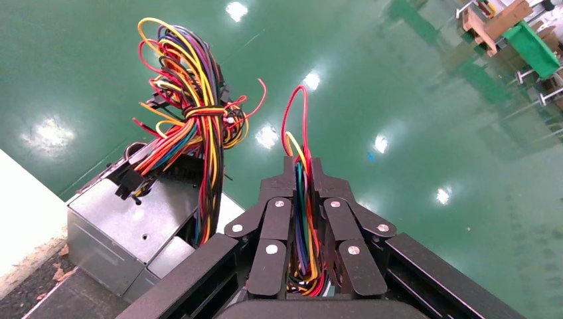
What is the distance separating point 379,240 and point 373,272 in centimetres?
2.0

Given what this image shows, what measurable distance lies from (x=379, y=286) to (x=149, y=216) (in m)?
0.208

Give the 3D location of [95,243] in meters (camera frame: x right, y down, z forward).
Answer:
(-0.153, 0.066, 0.234)

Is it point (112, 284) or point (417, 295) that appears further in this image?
point (112, 284)

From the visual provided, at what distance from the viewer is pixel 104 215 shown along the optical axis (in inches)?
8.56

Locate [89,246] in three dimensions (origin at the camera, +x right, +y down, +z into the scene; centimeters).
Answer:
(-16.5, 7.1, 24.3)

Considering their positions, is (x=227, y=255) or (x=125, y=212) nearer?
(x=227, y=255)

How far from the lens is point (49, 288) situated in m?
0.288

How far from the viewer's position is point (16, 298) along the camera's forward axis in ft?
0.901

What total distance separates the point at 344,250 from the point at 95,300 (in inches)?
12.74

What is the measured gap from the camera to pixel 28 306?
27.6 cm

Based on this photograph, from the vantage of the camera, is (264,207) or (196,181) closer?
(264,207)

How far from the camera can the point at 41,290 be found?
0.285 meters

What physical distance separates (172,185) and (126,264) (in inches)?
2.86

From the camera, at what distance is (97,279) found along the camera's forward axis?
30.0cm

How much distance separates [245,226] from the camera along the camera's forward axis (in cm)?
10.3

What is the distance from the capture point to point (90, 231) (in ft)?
0.721
